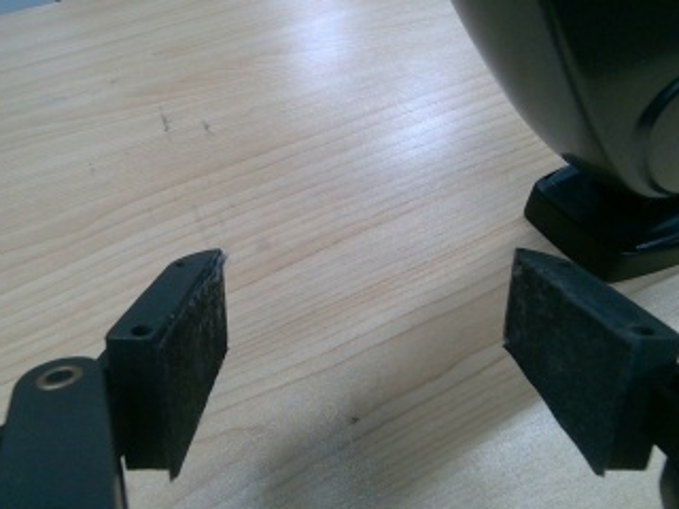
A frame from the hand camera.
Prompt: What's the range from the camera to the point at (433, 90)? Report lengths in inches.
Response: 10.2 inches

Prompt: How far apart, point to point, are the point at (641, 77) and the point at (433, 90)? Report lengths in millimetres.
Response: 171 millimetres

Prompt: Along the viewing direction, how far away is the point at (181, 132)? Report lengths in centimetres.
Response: 25.1 centimetres

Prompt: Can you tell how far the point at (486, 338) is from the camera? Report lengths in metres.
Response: 0.153 metres

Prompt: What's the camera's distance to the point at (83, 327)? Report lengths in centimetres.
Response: 16.7 centimetres

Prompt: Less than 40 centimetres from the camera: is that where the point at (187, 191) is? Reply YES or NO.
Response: YES

